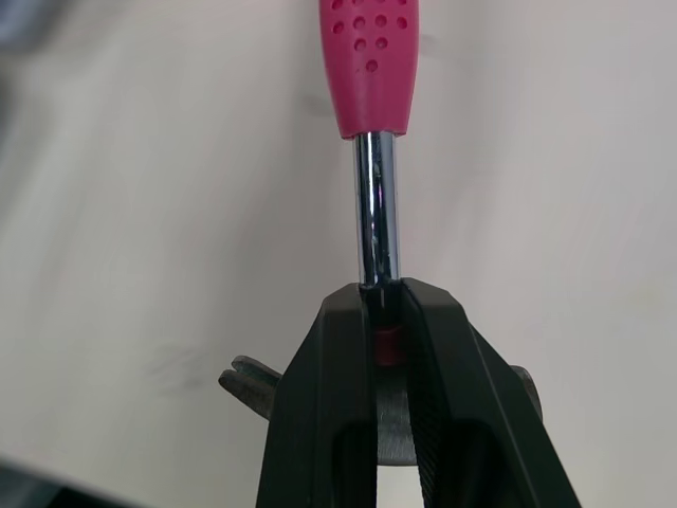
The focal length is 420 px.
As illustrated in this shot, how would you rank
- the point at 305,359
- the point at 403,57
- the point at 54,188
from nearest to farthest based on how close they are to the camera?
the point at 305,359 → the point at 403,57 → the point at 54,188

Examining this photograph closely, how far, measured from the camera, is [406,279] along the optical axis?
0.310 ft

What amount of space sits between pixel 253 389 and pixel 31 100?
0.154 m

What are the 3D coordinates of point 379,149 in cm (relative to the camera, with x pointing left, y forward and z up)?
(-0.9, 9.5, 2.4)

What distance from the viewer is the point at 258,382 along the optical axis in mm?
91

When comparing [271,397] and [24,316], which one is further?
[24,316]

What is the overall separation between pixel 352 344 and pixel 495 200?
0.441 ft

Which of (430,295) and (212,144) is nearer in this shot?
(430,295)

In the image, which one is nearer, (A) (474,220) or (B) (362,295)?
(B) (362,295)

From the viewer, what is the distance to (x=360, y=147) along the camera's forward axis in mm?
96

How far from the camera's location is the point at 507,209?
0.181 meters

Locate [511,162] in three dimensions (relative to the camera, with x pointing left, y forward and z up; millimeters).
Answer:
(-73, 180, 40)

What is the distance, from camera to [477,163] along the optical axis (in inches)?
7.03

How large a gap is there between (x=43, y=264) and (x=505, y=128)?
20.1cm

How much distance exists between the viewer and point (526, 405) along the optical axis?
0.062 meters

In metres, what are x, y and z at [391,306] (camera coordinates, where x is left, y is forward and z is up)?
(-0.011, 0.095, -0.011)

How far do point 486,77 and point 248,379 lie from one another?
15.4 centimetres

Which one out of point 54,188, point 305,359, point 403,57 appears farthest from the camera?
point 54,188

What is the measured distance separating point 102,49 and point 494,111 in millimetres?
160

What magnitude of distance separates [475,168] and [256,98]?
0.096 m

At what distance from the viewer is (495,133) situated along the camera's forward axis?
17.8cm

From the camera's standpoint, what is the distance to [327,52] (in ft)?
0.310

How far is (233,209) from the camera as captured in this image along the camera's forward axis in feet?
0.578
